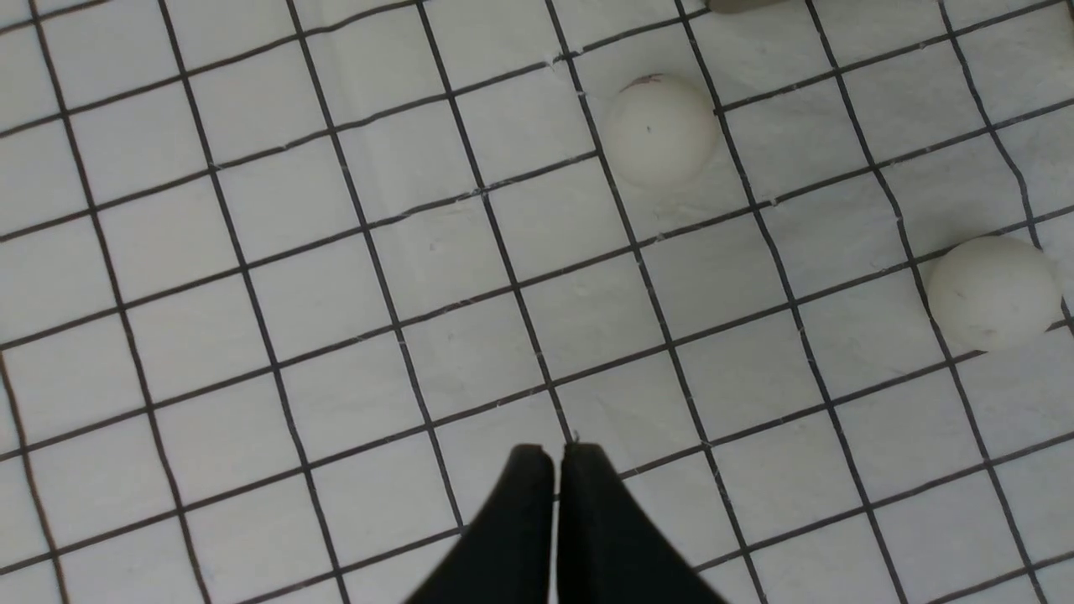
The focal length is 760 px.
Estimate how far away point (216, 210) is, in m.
0.287
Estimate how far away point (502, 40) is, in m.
0.294
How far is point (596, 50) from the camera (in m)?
0.293
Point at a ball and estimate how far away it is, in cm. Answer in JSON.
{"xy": [993, 288], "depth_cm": 24.9}
